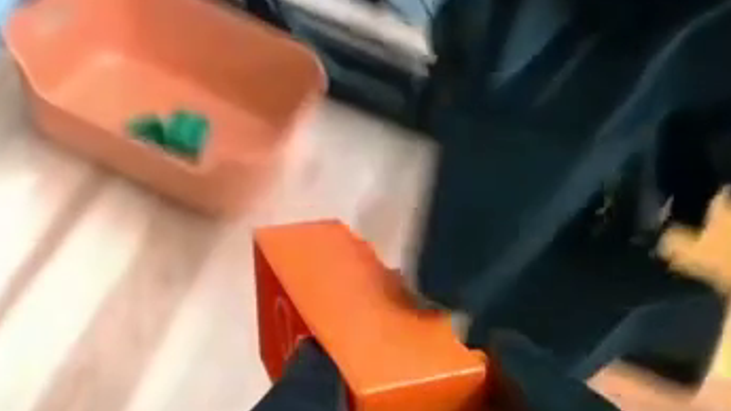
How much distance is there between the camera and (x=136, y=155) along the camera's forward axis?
18.63 inches

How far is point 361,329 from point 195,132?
44.7 centimetres

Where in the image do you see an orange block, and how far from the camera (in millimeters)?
[369,378], 92 millimeters

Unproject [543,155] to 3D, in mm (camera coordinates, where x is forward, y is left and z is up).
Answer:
(114, -29, 8)

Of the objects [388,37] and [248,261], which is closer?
[248,261]

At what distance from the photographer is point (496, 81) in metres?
0.13

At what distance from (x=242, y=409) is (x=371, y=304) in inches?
12.76

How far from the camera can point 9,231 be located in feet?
1.44

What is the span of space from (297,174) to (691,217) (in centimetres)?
40.8

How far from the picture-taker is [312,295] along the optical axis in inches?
4.48

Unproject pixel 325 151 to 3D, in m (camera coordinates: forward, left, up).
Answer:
(0.592, 0.035, 0.045)

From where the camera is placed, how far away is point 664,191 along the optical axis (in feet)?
0.57

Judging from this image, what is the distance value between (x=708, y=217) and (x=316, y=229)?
107 millimetres

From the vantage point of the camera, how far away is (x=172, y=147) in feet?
1.70

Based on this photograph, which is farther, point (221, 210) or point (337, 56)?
point (337, 56)

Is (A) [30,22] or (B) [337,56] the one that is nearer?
(A) [30,22]

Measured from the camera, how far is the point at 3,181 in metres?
0.46

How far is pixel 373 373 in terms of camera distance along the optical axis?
9.4 cm
